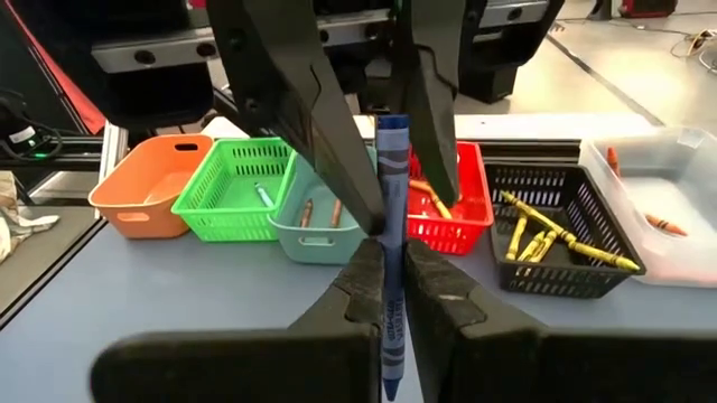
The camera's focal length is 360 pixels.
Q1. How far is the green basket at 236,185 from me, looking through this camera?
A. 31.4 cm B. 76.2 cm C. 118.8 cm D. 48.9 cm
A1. D

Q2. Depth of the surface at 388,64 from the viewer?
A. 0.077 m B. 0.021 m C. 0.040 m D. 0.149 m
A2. D

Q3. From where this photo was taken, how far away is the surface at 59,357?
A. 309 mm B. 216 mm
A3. A

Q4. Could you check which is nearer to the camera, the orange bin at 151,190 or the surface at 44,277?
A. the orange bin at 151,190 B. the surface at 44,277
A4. B

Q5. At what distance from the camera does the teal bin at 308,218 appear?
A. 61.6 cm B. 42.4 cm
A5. B

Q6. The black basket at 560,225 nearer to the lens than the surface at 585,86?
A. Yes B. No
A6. A

